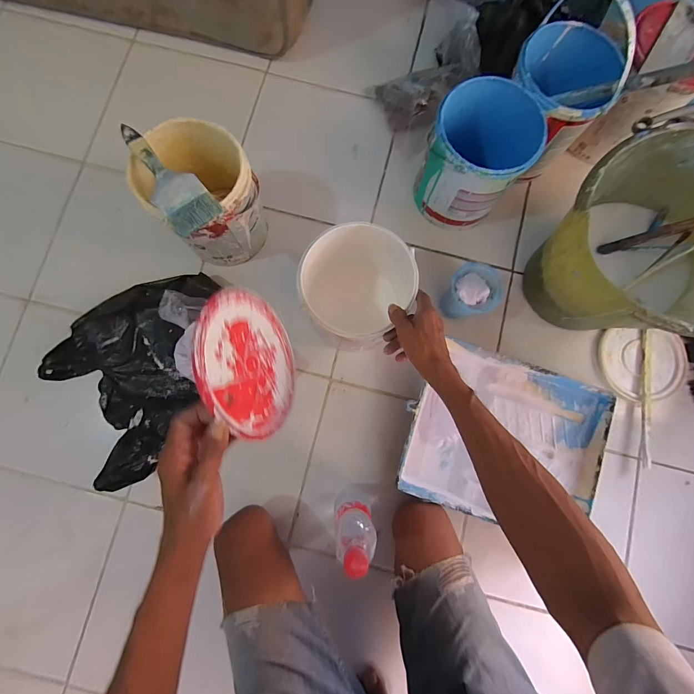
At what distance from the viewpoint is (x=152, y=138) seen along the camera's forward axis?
1.727 feet

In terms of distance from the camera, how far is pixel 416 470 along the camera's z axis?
639 mm

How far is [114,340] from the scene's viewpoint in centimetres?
65.4

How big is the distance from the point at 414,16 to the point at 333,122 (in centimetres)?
34.9

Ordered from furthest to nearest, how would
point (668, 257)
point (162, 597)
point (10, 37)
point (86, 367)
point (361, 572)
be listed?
point (10, 37) → point (86, 367) → point (668, 257) → point (361, 572) → point (162, 597)

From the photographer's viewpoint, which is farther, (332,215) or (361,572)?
(332,215)

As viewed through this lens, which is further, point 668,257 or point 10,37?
point 10,37

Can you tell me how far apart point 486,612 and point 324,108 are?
3.229ft

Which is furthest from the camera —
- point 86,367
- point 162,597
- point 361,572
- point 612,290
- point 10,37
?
point 10,37

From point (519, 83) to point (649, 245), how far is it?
35.7cm

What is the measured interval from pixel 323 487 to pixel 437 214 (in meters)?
0.59

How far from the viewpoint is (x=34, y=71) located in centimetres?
77.2

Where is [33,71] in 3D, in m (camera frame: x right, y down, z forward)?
(-0.736, -0.647, 0.772)

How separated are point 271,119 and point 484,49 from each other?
1.457ft

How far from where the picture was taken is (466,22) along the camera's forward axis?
587mm

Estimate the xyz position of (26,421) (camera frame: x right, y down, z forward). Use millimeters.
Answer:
(-634, 147, 651)

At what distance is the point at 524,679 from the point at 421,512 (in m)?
0.23

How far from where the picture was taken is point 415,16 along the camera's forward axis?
30.93 inches

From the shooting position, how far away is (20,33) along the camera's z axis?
758 millimetres

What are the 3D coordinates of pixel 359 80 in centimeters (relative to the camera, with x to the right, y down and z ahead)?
(2.9, -62.1, 76.6)

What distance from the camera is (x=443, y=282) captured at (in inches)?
25.82

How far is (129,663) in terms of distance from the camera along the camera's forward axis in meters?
0.27

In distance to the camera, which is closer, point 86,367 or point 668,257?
point 668,257
